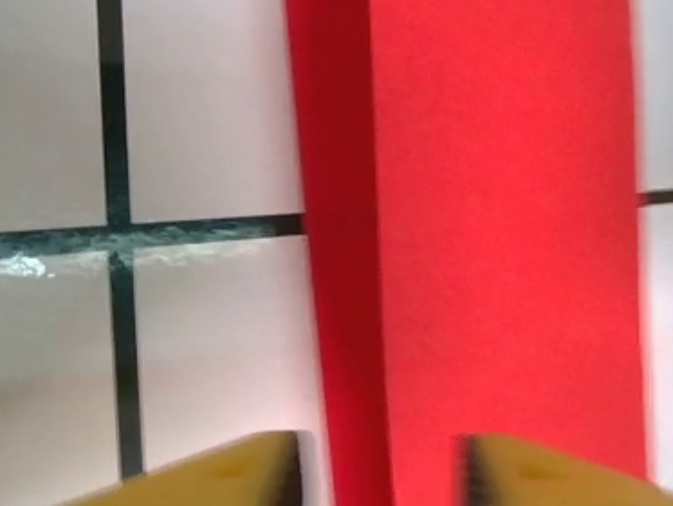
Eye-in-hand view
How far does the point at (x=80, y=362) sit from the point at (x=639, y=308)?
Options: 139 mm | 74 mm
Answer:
139 mm
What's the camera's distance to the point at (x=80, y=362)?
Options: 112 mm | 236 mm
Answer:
112 mm
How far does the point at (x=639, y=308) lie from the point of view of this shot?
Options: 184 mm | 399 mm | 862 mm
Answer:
184 mm
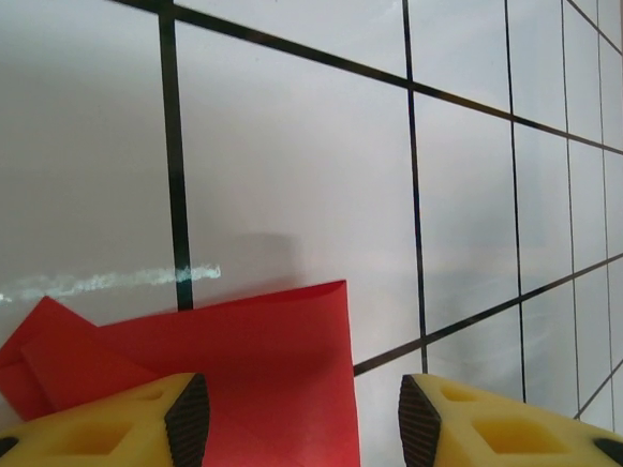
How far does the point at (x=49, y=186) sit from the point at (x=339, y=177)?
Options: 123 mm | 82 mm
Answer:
82 mm
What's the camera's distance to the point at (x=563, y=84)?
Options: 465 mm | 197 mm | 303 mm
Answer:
303 mm
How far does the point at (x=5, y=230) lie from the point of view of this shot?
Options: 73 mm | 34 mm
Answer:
73 mm
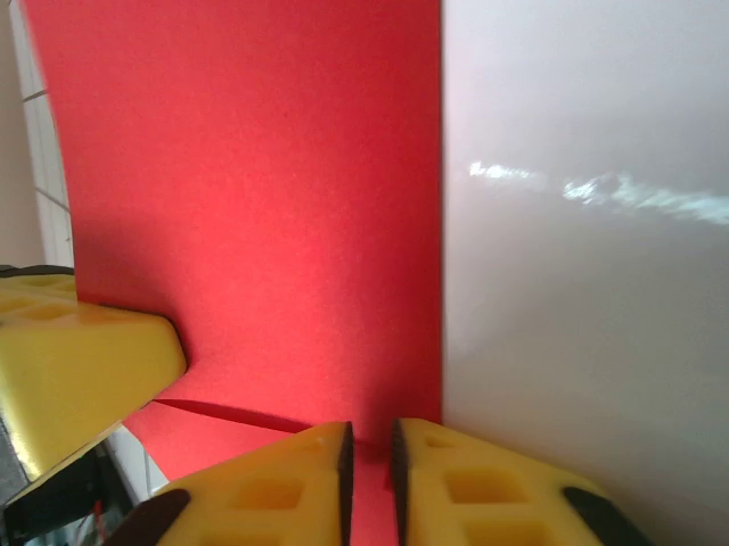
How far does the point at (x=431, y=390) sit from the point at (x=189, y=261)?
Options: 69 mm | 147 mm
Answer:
69 mm
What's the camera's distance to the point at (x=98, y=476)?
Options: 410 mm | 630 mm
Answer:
410 mm
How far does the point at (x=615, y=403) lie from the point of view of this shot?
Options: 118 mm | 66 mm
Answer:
66 mm
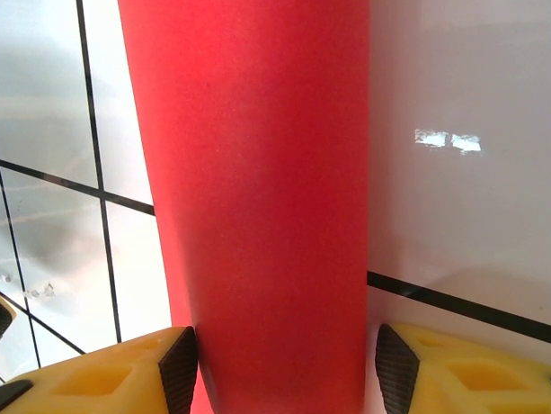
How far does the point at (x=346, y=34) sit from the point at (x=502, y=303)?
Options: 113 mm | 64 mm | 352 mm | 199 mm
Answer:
64 mm
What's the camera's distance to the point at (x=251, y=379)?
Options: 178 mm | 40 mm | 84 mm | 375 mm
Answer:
84 mm
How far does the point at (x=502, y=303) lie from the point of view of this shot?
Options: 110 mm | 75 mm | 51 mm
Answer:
75 mm
